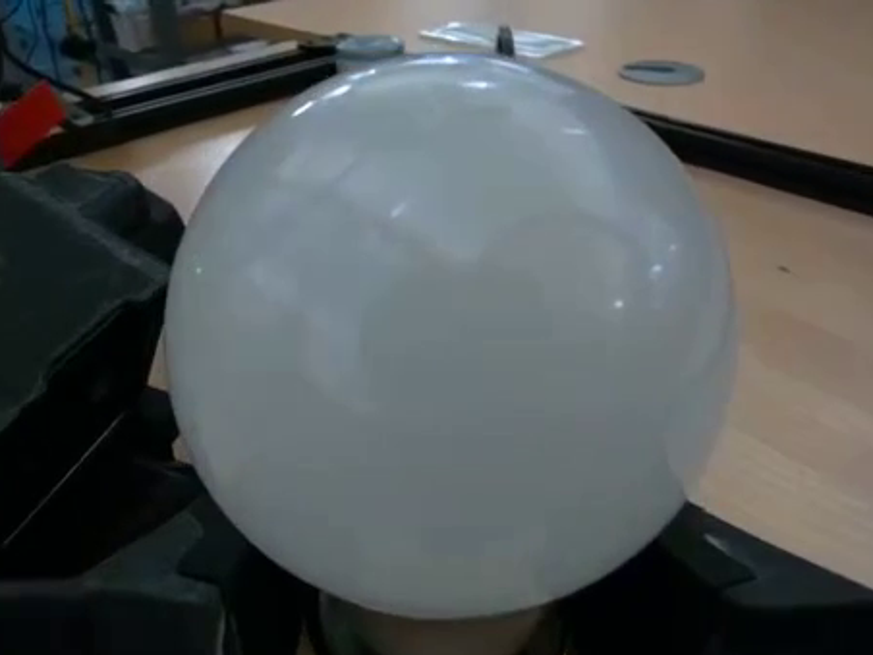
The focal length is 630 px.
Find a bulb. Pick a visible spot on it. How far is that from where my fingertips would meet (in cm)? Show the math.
Where the fingertips would meet: at (425, 457), depth ≈ 10.9 cm
Bulb: at (450, 350), depth ≈ 5.5 cm
Ahead = object depth - fingertip depth = 5.5 - 10.9 = -5.4 cm
Right of the fingertips ≈ -0.3 cm
Down from the fingertips ≈ -1.8 cm
Straight-line distance = √(ahead² + right² + down²) = √((-5.4)² + (-0.3)² + (-1.8)²) = 5.7 cm
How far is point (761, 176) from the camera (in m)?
0.411
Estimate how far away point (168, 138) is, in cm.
54.0
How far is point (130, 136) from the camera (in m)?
0.536
